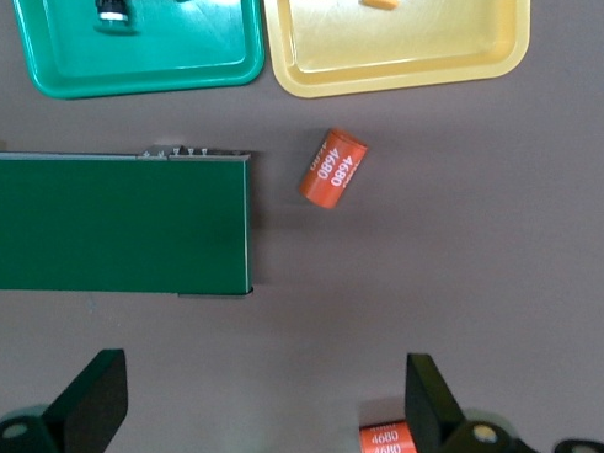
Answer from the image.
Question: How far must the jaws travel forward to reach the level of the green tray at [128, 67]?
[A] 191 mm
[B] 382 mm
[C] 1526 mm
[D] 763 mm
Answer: B

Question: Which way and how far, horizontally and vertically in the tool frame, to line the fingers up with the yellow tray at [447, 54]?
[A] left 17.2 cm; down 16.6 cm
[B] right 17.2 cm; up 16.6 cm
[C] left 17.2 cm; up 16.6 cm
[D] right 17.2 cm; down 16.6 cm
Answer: B

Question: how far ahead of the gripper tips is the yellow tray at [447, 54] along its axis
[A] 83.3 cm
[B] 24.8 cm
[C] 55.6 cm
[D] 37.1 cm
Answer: D

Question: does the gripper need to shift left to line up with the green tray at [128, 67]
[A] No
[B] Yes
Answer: B

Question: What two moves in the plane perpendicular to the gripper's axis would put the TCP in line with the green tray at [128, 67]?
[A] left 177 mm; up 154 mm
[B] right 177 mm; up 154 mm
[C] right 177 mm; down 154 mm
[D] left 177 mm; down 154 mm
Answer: A

